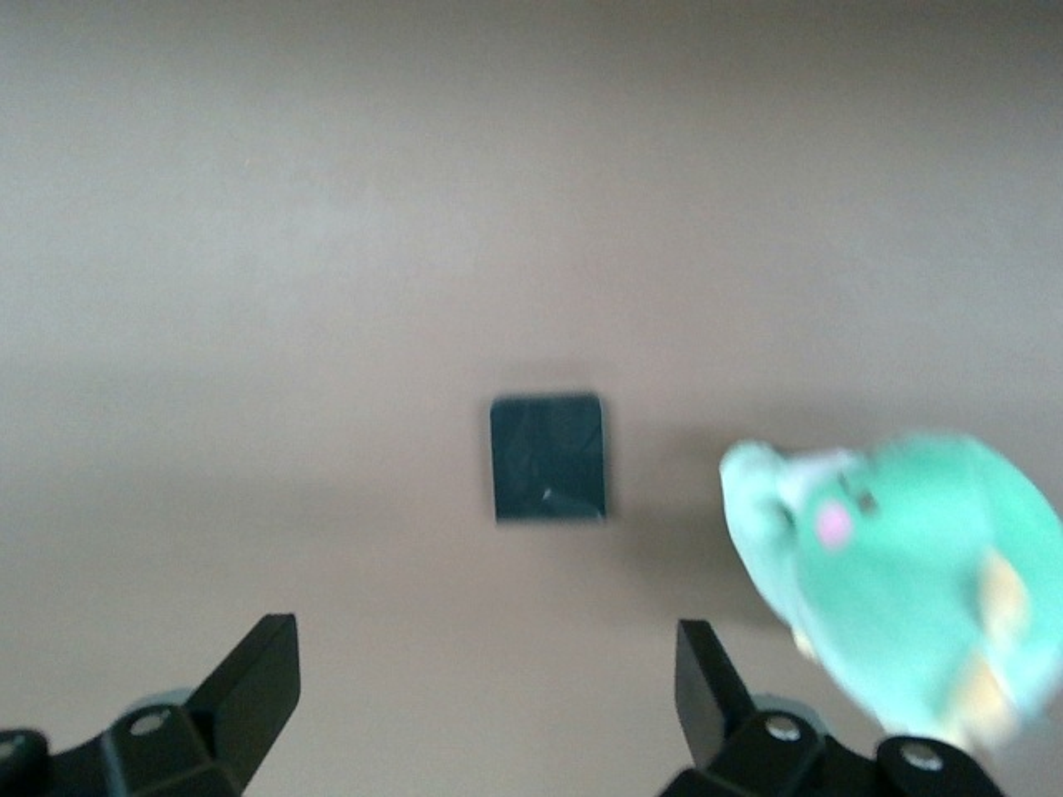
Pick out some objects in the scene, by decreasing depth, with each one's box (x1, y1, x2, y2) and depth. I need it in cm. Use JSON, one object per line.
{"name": "dark teal square block", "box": [490, 394, 606, 521], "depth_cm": 42.1}
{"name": "teal plush toy", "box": [721, 435, 1063, 749], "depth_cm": 24.8}

